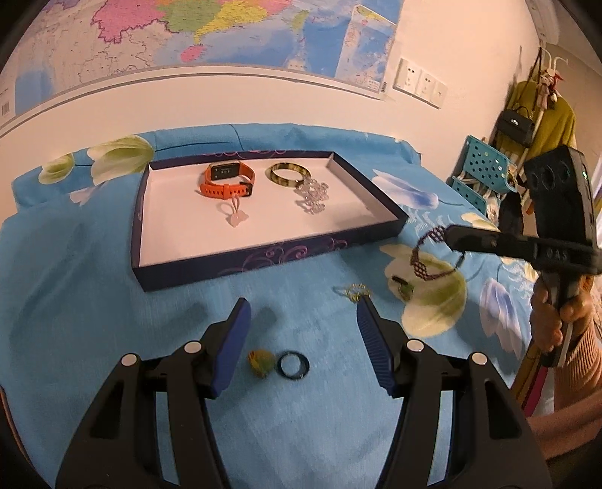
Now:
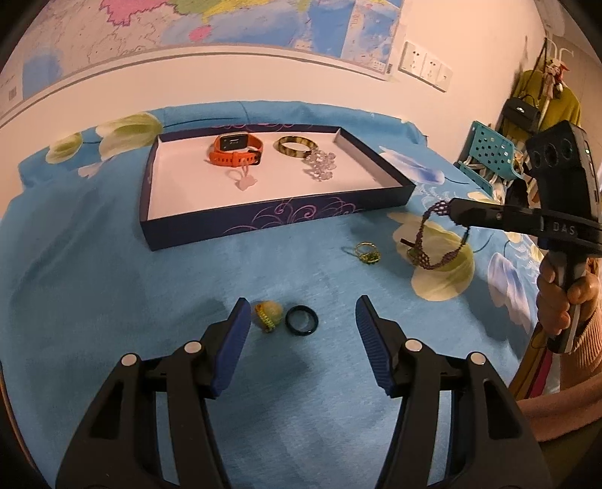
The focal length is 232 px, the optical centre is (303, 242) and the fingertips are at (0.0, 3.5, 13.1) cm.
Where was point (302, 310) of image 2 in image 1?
[294, 355]
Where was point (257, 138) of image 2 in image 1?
[248, 167]
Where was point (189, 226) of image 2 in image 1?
[181, 269]
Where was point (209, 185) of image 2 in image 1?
[200, 221]
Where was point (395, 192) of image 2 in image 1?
[388, 225]
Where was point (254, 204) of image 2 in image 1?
[244, 250]
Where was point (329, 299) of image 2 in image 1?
[319, 343]
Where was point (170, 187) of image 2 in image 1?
[161, 225]
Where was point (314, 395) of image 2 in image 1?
[306, 433]
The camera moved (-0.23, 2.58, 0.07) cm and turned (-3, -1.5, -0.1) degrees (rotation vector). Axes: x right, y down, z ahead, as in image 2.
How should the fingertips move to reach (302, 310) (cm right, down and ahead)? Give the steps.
Same point in image 1: (294, 355)
Lens distortion: too large to triangulate
Depth by eye ≈ 15.5 cm
Right of the camera ≈ 0.0 cm
Down from the camera ≈ 4.7 cm
From the fingertips = (right, down, depth) - fingertips = (0.0, 4.7, 15.5) - (0.0, 3.5, 13.1) = (0.0, 1.2, 2.4) cm
Would the fingertips close on that exact spot? no
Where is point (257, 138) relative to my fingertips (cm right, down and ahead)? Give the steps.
Same point in image 1: (248, 167)
Lens distortion: too large to triangulate
Depth by eye ≈ 28.8 cm
Right of the camera ≈ -6.2 cm
Down from the camera ≈ -14.1 cm
From the fingertips = (right, down, depth) - fingertips = (-6.2, -14.1, 28.8) - (0.0, 3.5, 13.1) = (-6.2, -17.6, 15.7) cm
Would the fingertips close on that exact spot? no
